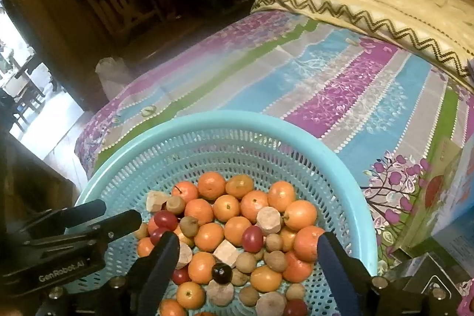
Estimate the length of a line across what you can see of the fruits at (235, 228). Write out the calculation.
Real span ≈ 3.6 cm
Edge pixels: (229, 242), (242, 216)
Span in pixels = √((242 − 229)² + (242 − 216)²) = 29 px
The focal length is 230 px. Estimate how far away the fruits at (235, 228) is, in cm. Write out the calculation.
Depth = focal length × real span ÷ span in pixels = 230 × 3.6 ÷ 29 = 28.6 cm
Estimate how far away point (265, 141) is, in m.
0.280
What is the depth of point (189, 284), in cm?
24.8
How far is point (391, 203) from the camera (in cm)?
27.8
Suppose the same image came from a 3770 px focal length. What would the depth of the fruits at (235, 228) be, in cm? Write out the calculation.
Depth = focal length × real span ÷ span in pixels = 3770 × 3.6 ÷ 29 = 468.0 cm
